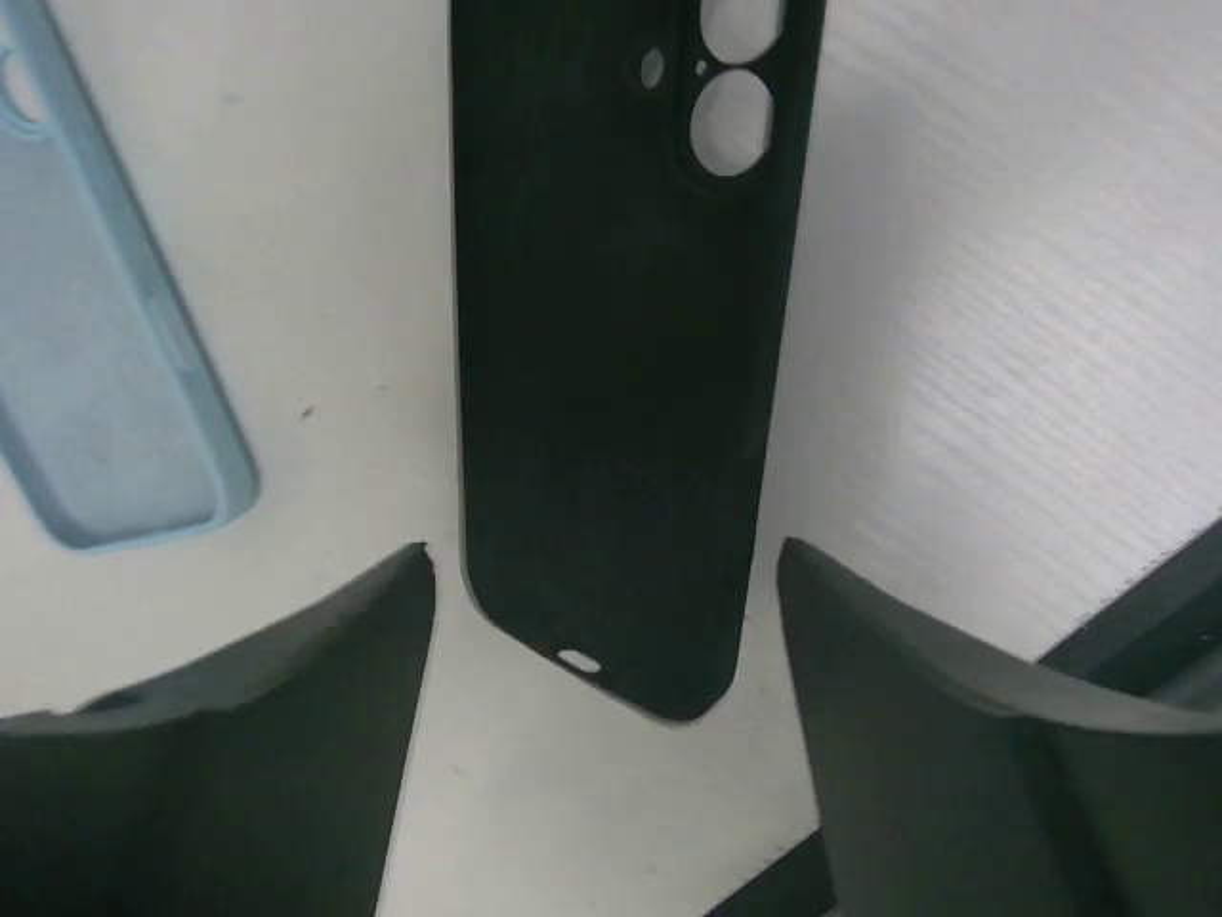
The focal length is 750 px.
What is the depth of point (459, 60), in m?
0.150
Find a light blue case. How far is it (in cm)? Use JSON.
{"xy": [121, 440], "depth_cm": 20.9}
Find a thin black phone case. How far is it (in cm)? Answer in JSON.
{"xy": [625, 272], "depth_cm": 15.7}
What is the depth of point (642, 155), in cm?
14.7
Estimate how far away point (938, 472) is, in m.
0.162
